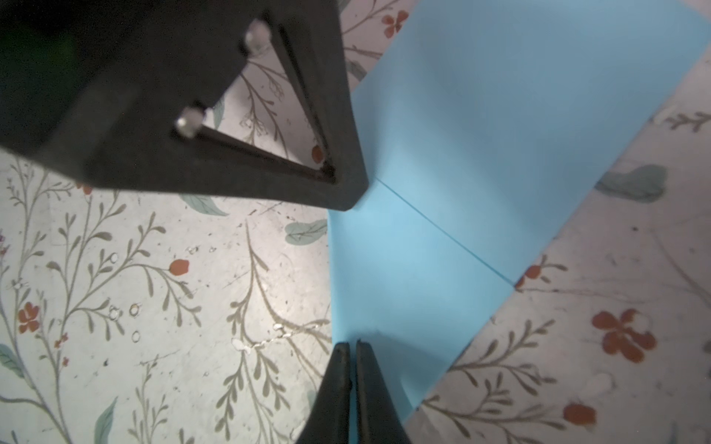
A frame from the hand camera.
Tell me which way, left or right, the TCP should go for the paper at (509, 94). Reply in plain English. To reach the paper at (509, 94), the hand has to go right.
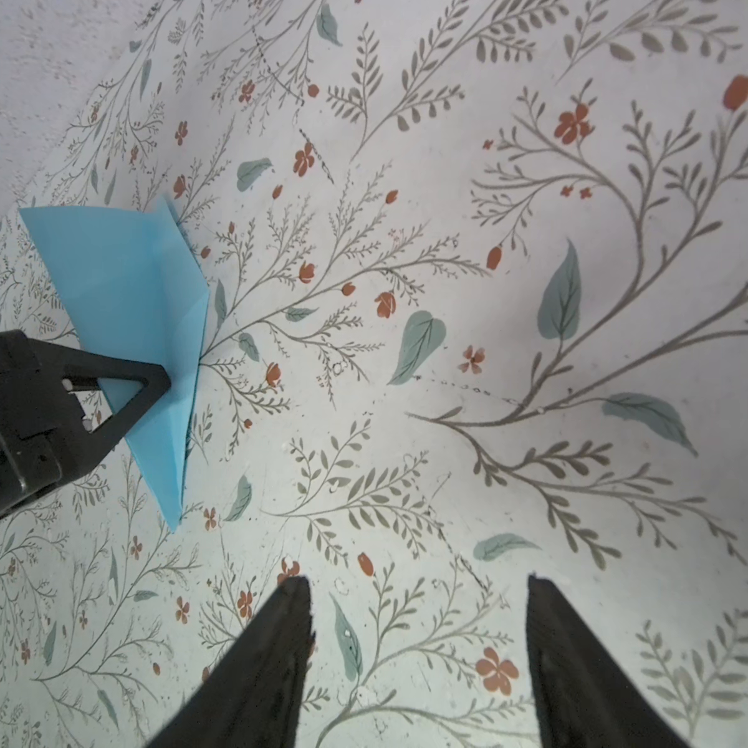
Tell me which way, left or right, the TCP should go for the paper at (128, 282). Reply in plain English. To reach the paper at (128, 282), the hand has to go left.
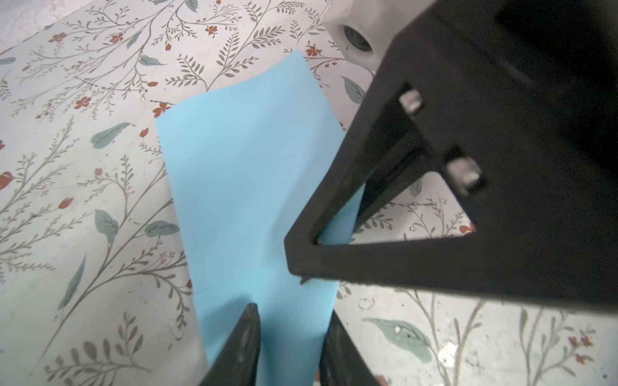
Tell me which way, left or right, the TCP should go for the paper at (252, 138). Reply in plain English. To reach the paper at (252, 138), the hand has to go left.
